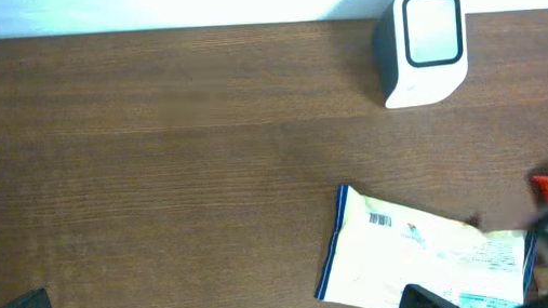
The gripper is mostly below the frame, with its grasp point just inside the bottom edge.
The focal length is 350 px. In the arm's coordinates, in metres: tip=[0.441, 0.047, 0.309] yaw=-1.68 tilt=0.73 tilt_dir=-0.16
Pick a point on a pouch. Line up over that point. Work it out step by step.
Pouch: at (422, 256)
Going straight down, the gripper lands at: (214, 285)
Error right in the picture ≈ 0.249 m
Error up in the picture ≈ 0.035 m
Picture right, in the arm's axes = (cos(yaw), sin(yaw)) = (cos(-1.68), sin(-1.68)) = (-0.109, -0.994)
Picture up, in the arm's axes = (-sin(yaw), cos(yaw)) = (0.994, -0.109)
Move = error right × picture right + error up × picture up = 0.249 × (-0.109, -0.994) + 0.035 × (0.994, -0.109) = (0.008, -0.251) m
Goal = tip + move = (0.441, 0.047) + (0.008, -0.251) = (0.449, -0.204) m
Distance to move = √(0.008² + (-0.251)²) = 0.251 m
Lined up already (within 0.02 m)? 0.251 ≥ 0.02, so no
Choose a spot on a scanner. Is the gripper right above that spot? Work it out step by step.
Scanner: at (427, 41)
Going straight down, the gripper lands at: (214, 285)
Error right in the picture ≈ 0.241 m
Error up in the picture ≈ 0.276 m
Picture right, in the arm's axes = (cos(yaw), sin(yaw)) = (cos(-1.68), sin(-1.68)) = (-0.109, -0.994)
Picture up, in the arm's axes = (-sin(yaw), cos(yaw)) = (0.994, -0.109)
Move = error right × picture right + error up × picture up = 0.241 × (-0.109, -0.994) + 0.276 × (0.994, -0.109) = (0.248, -0.270) m
Goal = tip + move = (0.441, 0.047) + (0.248, -0.270) = (0.689, -0.223) m
Distance to move = √(0.248² + (-0.270)²) = 0.367 m
Lined up (within 0.02 m)? 0.367 ≥ 0.02, so no
